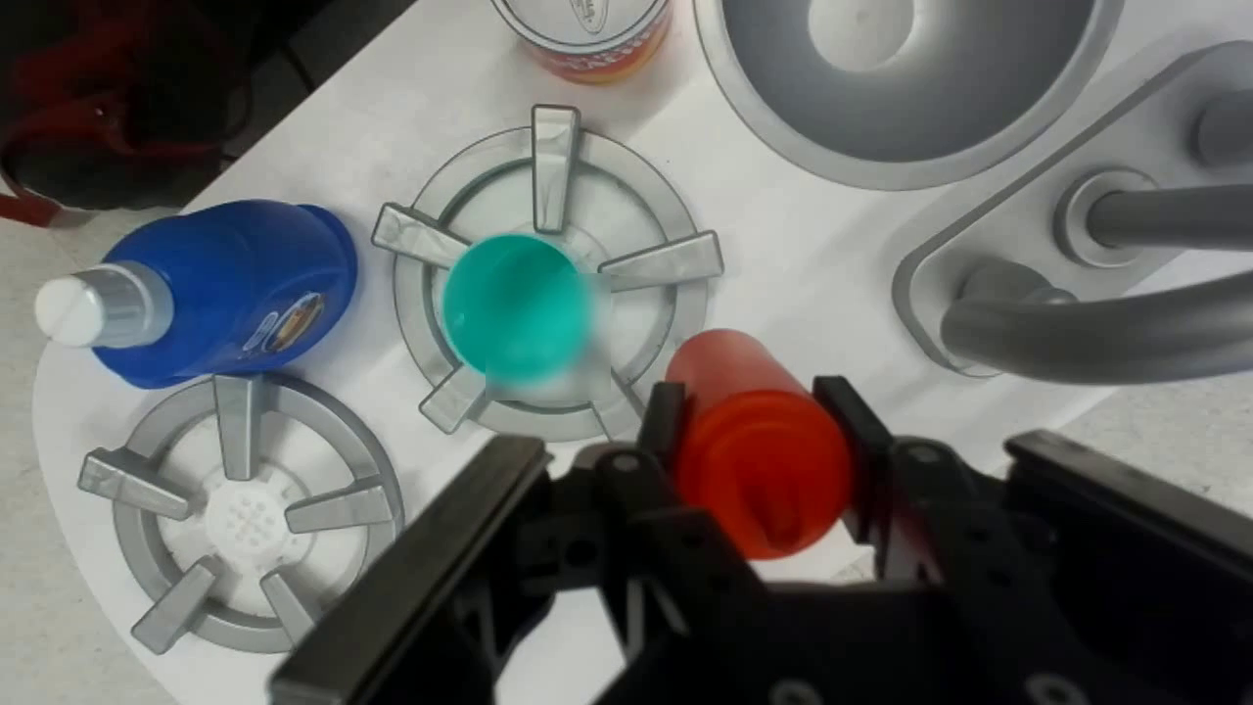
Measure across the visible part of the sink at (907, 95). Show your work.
Physical span: about 13.6 cm
Endpoints: (724, 95), (1077, 95)
Span in the image = 1077 - 724 = 353 px
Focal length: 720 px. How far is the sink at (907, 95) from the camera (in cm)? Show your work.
Depth = focal length * physical span / span in the image = 720 * 13.6 / 353 = 27.7 cm
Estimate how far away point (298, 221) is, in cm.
26.5
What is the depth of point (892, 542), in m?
0.121
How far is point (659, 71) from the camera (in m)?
0.286
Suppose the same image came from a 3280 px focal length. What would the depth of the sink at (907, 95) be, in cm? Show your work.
Depth = focal length * physical span / span in the image = 3280 * 13.6 / 353 = 126.4 cm
